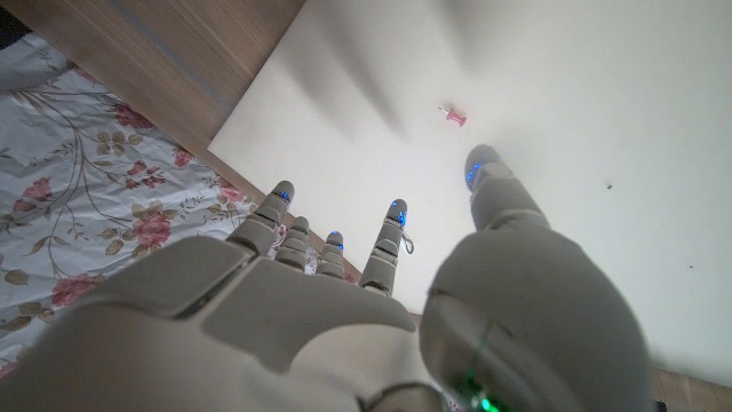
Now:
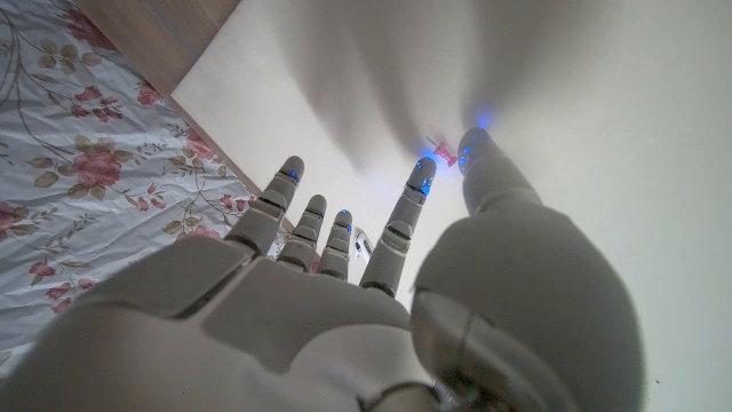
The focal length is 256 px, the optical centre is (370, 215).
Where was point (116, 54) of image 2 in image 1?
[153, 130]
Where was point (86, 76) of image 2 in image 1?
[133, 153]
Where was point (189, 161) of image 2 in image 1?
[224, 207]
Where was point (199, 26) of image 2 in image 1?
[234, 80]
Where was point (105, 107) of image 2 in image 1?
[151, 175]
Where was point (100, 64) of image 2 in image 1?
[142, 141]
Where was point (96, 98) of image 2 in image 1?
[143, 170]
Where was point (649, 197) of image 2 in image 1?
[624, 93]
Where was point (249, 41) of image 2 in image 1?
[282, 76]
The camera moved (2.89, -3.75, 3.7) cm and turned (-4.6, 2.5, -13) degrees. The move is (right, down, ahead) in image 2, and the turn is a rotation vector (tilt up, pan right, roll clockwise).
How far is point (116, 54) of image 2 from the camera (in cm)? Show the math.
Same point in image 1: (153, 130)
Lens distortion: small, but non-square pixels can throw off triangulation
Depth by eye: about 42.2 cm
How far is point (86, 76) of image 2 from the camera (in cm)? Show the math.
Same point in image 1: (133, 153)
Lens distortion: small, but non-square pixels can throw off triangulation
Depth by eye: about 40.4 cm
